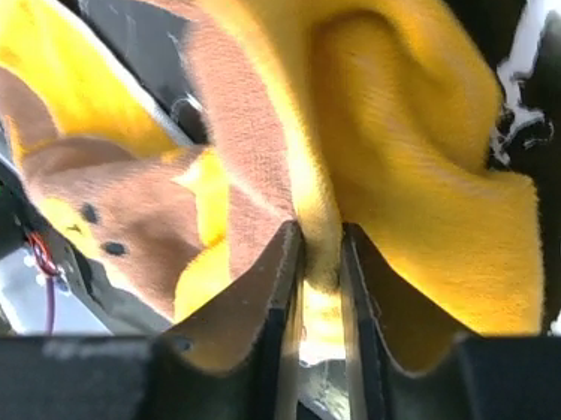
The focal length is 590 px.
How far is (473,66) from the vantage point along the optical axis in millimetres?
120

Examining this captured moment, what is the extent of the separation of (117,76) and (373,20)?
0.175 m

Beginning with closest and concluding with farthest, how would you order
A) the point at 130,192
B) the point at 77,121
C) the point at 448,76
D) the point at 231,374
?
the point at 231,374
the point at 448,76
the point at 130,192
the point at 77,121

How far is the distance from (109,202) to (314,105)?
0.142 meters

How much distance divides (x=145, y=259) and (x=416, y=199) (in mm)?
163

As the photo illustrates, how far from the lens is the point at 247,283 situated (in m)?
0.104

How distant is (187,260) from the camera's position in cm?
27.0

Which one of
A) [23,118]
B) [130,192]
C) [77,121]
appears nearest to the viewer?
[130,192]

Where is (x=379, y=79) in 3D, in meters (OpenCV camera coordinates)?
(0.021, -0.028, 0.122)

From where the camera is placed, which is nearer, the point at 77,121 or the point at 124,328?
the point at 77,121

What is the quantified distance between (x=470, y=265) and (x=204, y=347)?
80 mm

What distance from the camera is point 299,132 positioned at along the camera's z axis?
118 millimetres

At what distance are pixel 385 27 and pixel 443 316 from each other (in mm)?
64

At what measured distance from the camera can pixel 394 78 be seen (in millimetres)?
122

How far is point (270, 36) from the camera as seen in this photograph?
107mm

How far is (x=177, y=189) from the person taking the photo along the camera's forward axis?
0.235 m

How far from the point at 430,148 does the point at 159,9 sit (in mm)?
136

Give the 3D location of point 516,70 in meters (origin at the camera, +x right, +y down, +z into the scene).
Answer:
(0.054, -0.032, 0.128)

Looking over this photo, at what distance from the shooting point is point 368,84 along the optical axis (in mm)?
122

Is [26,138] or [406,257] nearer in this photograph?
[406,257]

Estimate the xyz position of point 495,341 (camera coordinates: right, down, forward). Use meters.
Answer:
(0.013, 0.008, 0.034)

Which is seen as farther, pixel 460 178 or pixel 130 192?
pixel 130 192

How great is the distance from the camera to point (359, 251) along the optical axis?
0.119m
